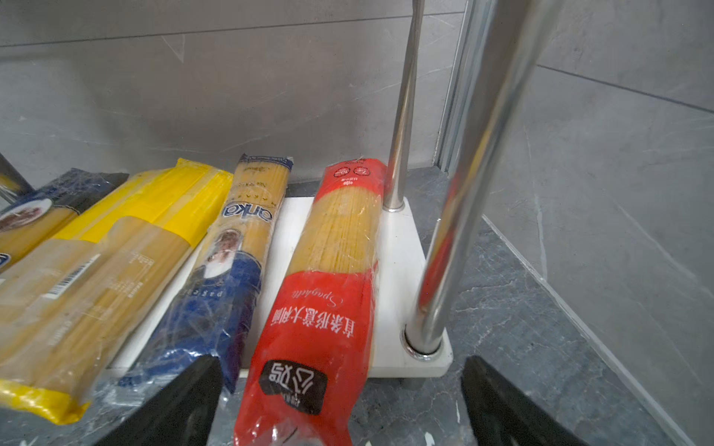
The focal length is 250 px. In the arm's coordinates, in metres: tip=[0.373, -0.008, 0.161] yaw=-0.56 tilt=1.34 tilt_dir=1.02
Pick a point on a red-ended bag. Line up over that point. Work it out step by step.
Red-ended bag: pixel (311, 358)
Going straight down, the gripper lands at: (342, 413)
Offset right in the image ≈ -0.018 m
Offset up in the image ≈ 0.023 m
Image right, in the arm's axes = (cos(yaw), sin(yaw)) = (cos(-0.56), sin(-0.56)) = (0.847, -0.531)
Image up, in the arm's axes = (-sin(yaw), cos(yaw)) = (0.531, 0.847)
Move = offset right × image right + offset up × image up = -0.018 × (0.847, -0.531) + 0.023 × (0.531, 0.847) = (-0.003, 0.029) m
Target = tip + move = (0.373, -0.008) + (-0.003, 0.029) = (0.370, 0.021) m
Distance to move = √((-0.003)² + 0.029²) = 0.029 m
Lined up before the move (within 0.02 m)? 0.029 ≥ 0.02, so no
